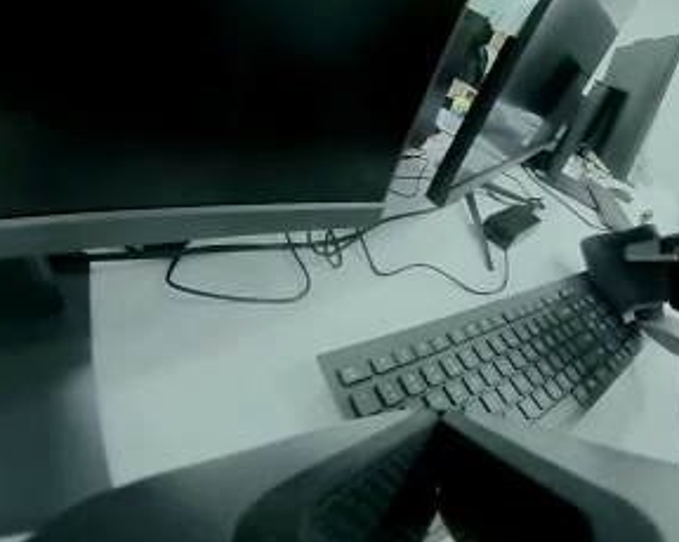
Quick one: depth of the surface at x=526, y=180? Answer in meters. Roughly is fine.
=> That's 0.74m.
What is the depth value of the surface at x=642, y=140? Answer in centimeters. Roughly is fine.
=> The depth is 51cm.
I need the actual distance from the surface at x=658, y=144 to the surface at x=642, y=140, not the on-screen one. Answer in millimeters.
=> Around 3164mm, point to point.
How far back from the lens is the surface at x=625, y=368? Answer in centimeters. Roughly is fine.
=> Somewhere near 30cm.
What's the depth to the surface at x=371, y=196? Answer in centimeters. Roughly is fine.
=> The surface at x=371, y=196 sits about 19cm away.
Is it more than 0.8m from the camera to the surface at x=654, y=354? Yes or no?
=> No
